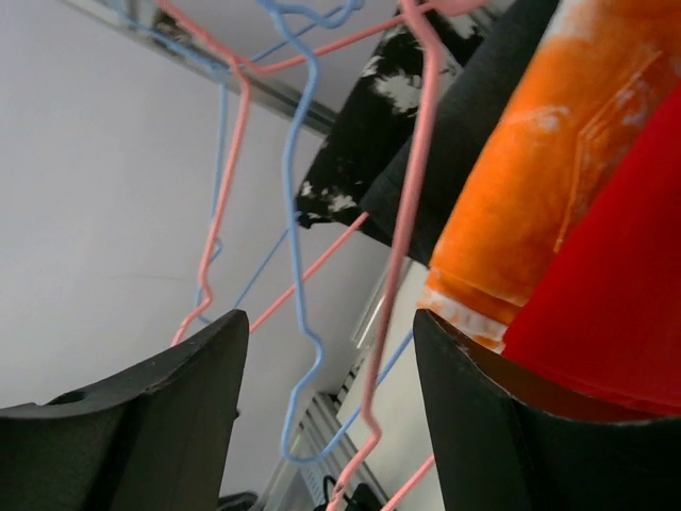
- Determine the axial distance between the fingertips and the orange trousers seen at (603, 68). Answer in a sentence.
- In the pointing direction, the distance still to close between the jaws and the orange trousers seen at (603, 68) is 137 mm.
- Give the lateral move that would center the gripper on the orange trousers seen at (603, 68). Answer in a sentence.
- The left/right displacement of the orange trousers seen at (603, 68) relative to the tool tip is 144 mm to the right.
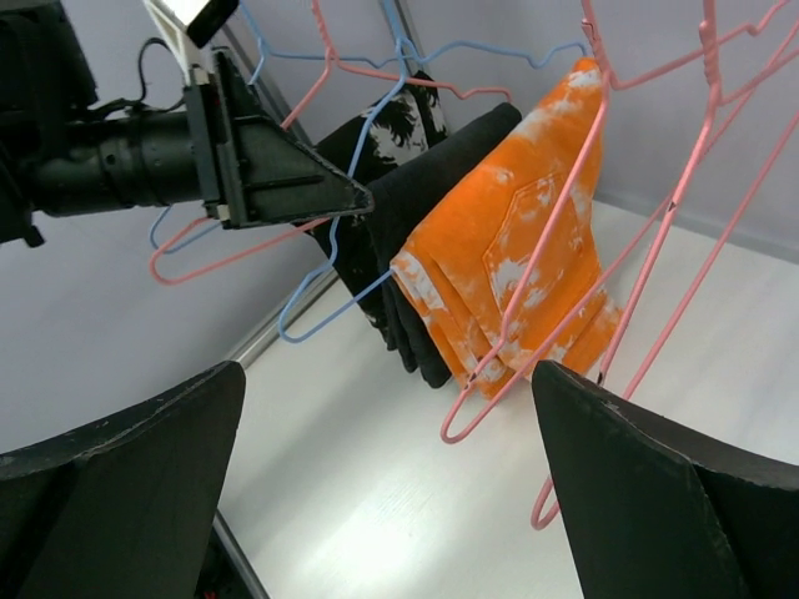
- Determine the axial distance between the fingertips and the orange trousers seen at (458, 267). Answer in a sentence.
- In the pointing direction, the distance still to close between the jaws and the orange trousers seen at (458, 267) is 223 mm.
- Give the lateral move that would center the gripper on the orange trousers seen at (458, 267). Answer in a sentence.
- The left/right displacement of the orange trousers seen at (458, 267) relative to the tool tip is 57 mm to the right.
